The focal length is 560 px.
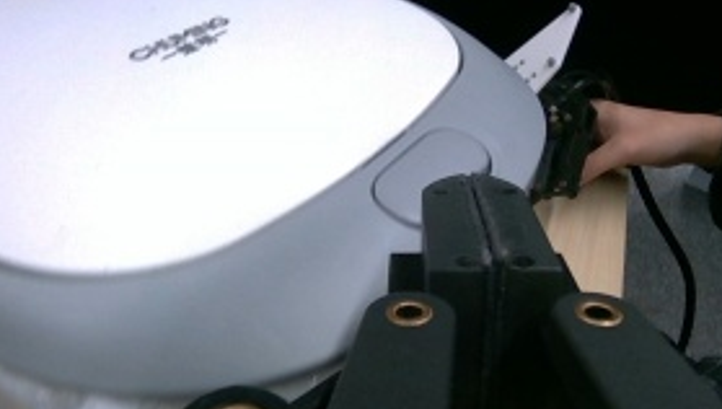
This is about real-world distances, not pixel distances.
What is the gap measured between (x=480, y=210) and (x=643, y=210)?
4.993ft

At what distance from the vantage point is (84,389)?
0.11 m

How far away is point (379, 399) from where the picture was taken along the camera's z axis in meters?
0.06

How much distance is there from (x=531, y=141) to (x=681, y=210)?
5.209 ft

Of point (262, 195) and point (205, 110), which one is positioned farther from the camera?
point (205, 110)

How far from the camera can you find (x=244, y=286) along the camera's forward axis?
121 mm

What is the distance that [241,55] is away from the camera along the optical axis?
183 mm

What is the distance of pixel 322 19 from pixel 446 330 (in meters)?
0.16

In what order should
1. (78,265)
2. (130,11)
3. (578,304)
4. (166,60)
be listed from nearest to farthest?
(578,304), (78,265), (166,60), (130,11)

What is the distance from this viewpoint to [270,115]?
0.16 m

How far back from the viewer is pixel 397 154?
153 millimetres

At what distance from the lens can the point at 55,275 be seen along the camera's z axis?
119 millimetres

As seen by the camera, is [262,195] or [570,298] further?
[262,195]

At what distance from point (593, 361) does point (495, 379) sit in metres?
0.02

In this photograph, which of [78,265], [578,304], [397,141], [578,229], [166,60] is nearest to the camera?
[578,304]

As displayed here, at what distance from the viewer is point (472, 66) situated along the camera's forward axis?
192mm

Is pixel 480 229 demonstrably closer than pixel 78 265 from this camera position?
Yes

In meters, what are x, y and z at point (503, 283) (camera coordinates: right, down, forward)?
(0.020, 0.011, 0.078)

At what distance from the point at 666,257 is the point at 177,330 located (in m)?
1.44

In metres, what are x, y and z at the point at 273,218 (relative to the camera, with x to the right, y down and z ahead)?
(-0.020, 0.003, 0.133)

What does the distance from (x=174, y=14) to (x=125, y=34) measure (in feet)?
0.07

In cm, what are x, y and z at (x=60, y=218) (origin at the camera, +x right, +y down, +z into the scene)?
(-6.5, 0.3, 13.0)

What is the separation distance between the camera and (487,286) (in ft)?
0.26
